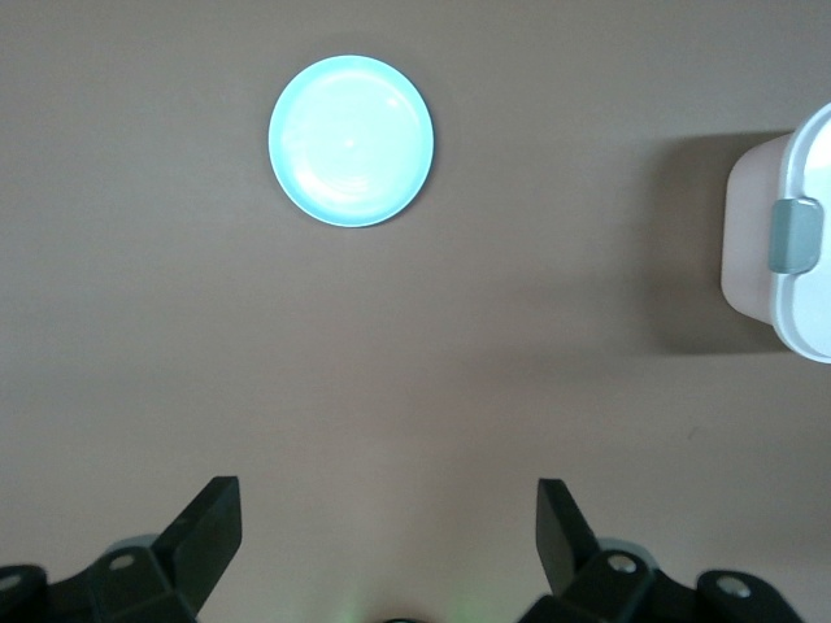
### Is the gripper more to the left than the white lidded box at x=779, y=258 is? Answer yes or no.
yes

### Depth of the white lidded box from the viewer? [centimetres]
44.4

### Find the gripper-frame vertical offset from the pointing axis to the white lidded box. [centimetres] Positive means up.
+8.9

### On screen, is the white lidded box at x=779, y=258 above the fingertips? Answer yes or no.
yes

